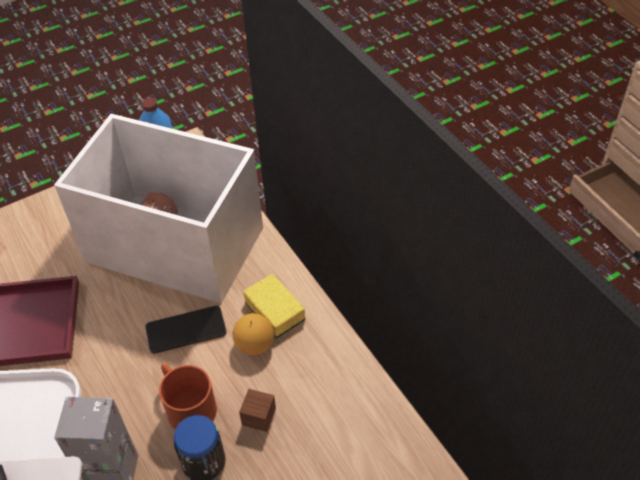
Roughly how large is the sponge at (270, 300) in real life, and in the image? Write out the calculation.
Real size: about 10.8 cm
Edges: (255, 284), (293, 327)
Size in pixels = sqrt((293 - 255)^2 + (327 - 284)^2) = 57 px
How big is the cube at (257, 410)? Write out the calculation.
Real size: about 6.0 cm
Edges: (253, 427), (262, 392)
Size in pixels = sqrt((262 - 253)^2 + (427 - 392)^2) = 36 px
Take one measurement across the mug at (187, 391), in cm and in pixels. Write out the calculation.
Real size: about 8.5 cm
Edges: (161, 398), (211, 386)
Size in pixels = sqrt((211 - 161)^2 + (398 - 386)^2) = 51 px
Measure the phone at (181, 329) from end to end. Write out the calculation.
Real size: about 14.1 cm
Edges: (147, 338), (223, 319)
Size in pixels = sqrt((223 - 147)^2 + (338 - 319)^2) = 78 px
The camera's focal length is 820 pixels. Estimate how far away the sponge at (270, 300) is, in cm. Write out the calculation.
Distance from the camera = focal length * real size / size in pixels = 820 * 10.8 / 57 = 155.4 cm
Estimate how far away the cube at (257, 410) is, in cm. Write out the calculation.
Distance from the camera = focal length * real size / size in pixels = 820 * 6.0 / 36 = 136.7 cm
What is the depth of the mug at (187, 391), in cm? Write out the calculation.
Distance from the camera = focal length * real size / size in pixels = 820 * 8.5 / 51 = 136.7 cm
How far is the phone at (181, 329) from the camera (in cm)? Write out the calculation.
Distance from the camera = focal length * real size / size in pixels = 820 * 14.1 / 78 = 148.2 cm
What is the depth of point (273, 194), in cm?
210.7
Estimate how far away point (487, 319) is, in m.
1.364
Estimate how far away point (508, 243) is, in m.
1.204
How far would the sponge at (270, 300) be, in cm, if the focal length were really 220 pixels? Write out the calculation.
Distance from the camera = focal length * real size / size in pixels = 220 * 10.8 / 57 = 41.7 cm
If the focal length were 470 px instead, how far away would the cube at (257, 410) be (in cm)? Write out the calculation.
Distance from the camera = focal length * real size / size in pixels = 470 * 6.0 / 36 = 78.3 cm
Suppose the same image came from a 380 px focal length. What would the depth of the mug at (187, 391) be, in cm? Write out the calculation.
Distance from the camera = focal length * real size / size in pixels = 380 * 8.5 / 51 = 63.3 cm
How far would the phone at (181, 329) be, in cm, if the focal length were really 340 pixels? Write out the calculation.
Distance from the camera = focal length * real size / size in pixels = 340 * 14.1 / 78 = 61.5 cm
